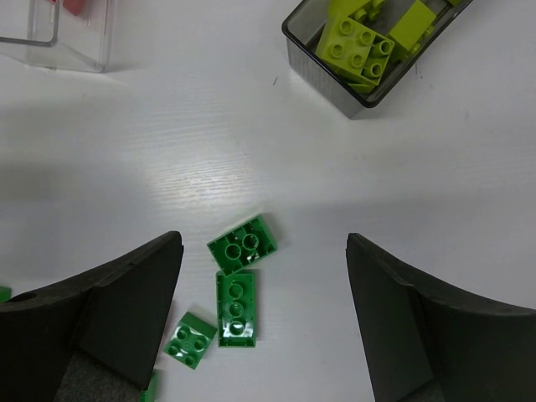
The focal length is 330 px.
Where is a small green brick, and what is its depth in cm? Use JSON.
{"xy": [187, 347], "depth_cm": 26.9}
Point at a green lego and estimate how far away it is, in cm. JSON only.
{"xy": [248, 243], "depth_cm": 26.8}
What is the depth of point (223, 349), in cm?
28.7
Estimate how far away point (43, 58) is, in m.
0.25
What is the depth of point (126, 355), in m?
0.10
